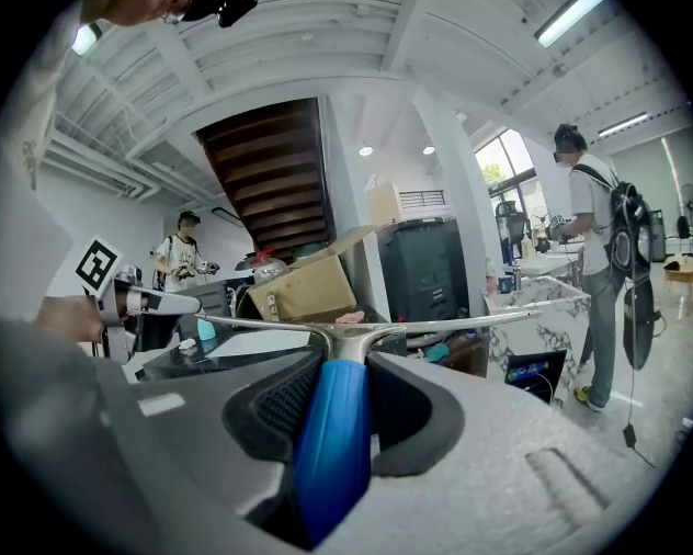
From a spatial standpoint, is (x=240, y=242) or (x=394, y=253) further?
(x=240, y=242)

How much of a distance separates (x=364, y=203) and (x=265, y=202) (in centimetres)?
163.5

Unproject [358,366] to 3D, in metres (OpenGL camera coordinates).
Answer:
(0.007, -0.051, -0.089)

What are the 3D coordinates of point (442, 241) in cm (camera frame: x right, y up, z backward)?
(80.6, 29.7, -126.3)

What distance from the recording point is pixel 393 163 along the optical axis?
5.584m

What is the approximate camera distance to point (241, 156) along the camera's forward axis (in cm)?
139.7

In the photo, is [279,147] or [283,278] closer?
[283,278]

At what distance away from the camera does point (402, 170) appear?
18.609 feet

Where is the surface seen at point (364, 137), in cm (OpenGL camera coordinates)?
(60.3, 461.9, -448.5)

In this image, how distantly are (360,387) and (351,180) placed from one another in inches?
49.43

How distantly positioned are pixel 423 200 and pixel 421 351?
6.527 metres

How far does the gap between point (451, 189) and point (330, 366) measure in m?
1.589

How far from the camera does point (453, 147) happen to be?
96.2cm

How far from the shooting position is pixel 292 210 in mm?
2287

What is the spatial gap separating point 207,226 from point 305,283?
341.9cm

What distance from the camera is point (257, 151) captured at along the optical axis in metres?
1.413

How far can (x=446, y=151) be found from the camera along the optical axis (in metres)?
1.042

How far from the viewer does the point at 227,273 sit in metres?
2.885

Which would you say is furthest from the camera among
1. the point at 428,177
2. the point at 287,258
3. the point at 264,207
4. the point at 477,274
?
the point at 428,177

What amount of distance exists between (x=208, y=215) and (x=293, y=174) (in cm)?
225.2

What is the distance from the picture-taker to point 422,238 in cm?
121.5

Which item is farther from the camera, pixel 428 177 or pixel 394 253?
pixel 428 177

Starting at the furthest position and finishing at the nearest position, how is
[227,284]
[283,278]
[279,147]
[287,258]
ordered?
[287,258]
[279,147]
[227,284]
[283,278]
